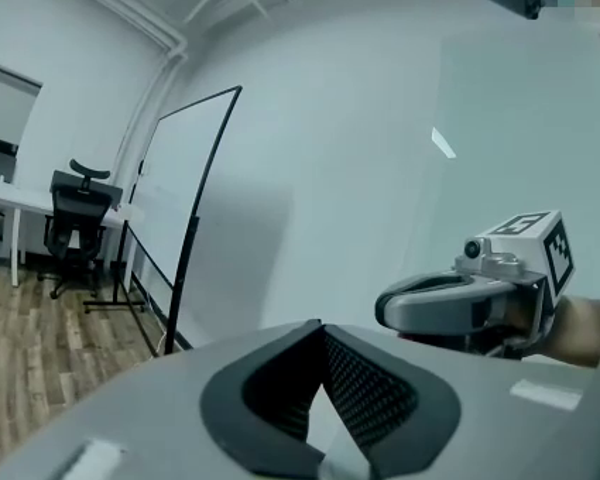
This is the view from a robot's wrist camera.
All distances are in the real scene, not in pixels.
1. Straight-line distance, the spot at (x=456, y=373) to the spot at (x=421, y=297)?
The distance is about 7.5 centimetres.
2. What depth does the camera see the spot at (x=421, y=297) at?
The depth is 12.6 centimetres.
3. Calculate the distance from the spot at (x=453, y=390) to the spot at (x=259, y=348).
Around 7.1 centimetres.
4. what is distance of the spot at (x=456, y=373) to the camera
The camera is 5.6 centimetres from the spot at (x=456, y=373).
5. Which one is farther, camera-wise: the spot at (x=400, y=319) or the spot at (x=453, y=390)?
The spot at (x=400, y=319) is farther.
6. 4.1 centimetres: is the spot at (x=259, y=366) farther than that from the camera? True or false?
true
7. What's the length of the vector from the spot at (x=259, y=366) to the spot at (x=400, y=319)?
Approximately 9.8 centimetres.
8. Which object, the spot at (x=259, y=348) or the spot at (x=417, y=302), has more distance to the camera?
The spot at (x=417, y=302) is the farther one.
